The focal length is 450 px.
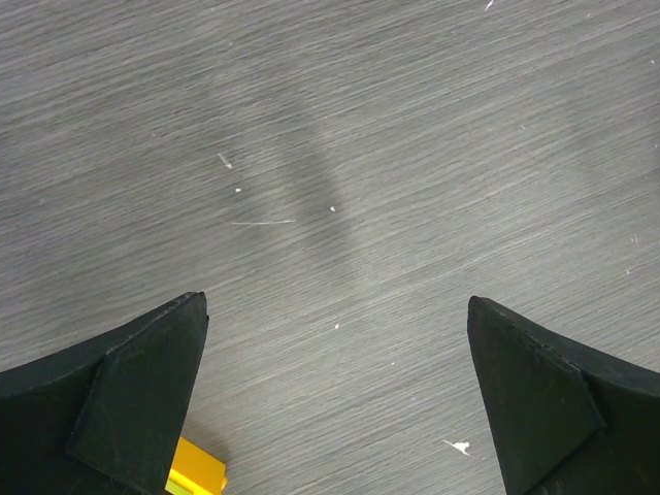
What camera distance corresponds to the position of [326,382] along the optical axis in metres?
0.285

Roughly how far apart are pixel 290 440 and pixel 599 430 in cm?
24.8

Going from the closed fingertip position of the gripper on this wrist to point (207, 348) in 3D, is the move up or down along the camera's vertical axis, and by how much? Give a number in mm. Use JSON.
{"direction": "down", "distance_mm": 42}

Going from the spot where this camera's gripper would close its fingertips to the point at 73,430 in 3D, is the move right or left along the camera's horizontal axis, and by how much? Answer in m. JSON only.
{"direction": "left", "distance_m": 0.046}

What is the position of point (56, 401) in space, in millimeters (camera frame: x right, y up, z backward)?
(-44, -25, -73)

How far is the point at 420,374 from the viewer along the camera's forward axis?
0.961 feet

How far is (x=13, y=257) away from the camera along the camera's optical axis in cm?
24.8

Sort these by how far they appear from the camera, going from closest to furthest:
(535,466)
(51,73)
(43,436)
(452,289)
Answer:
(43,436)
(535,466)
(51,73)
(452,289)

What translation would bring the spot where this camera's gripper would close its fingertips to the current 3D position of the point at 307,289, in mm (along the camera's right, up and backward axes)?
(-15, -7, -124)

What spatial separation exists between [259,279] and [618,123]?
0.818 ft

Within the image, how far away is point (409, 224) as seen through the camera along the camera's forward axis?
27.4 cm

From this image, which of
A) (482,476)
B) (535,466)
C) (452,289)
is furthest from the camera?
(482,476)

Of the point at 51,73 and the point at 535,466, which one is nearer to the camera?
the point at 535,466

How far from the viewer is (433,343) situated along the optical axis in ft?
0.953

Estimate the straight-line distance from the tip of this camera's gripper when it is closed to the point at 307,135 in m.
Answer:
0.137

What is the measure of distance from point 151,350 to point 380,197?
18.6 centimetres

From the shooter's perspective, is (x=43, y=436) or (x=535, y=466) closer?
(x=43, y=436)

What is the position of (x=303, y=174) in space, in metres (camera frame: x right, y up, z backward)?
(-0.015, 0.042, -0.261)

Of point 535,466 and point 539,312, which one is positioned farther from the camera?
point 539,312

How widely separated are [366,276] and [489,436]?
0.489ft

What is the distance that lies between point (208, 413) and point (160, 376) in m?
0.183

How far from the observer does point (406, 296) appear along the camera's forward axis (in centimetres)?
28.2

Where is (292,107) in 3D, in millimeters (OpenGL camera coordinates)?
(-21, 79, -254)

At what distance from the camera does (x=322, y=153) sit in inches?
10.25

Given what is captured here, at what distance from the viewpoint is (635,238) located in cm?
29.6

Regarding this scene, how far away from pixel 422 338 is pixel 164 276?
164 mm

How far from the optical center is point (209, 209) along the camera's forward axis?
258 millimetres
